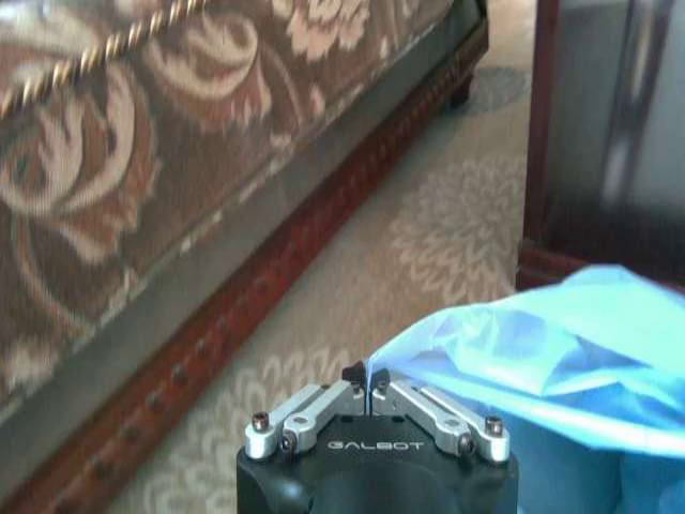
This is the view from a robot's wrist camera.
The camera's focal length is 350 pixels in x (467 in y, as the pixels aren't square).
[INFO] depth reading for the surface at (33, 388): 12.3 inches
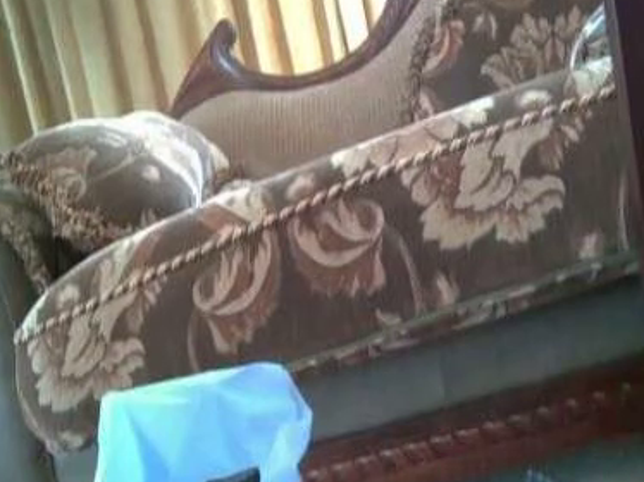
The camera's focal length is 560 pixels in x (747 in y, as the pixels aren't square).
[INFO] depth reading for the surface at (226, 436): 15.6 inches
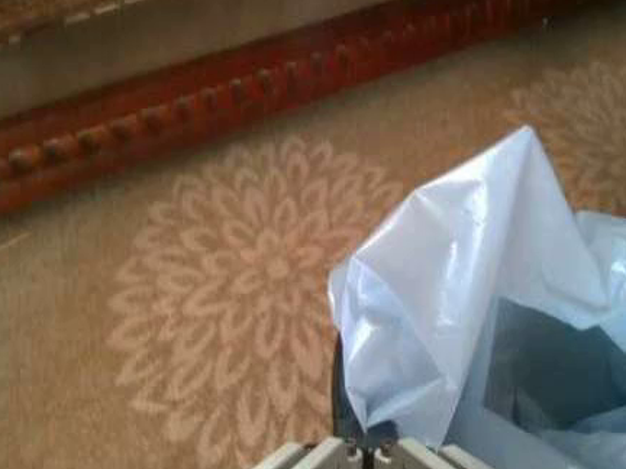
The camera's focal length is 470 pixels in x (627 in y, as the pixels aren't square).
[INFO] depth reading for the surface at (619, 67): 34.9 inches
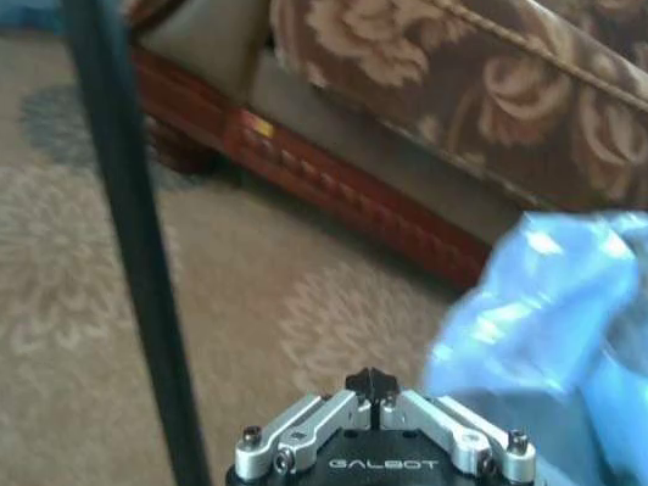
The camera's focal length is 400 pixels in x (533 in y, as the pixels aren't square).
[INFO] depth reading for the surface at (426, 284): 34.7 inches
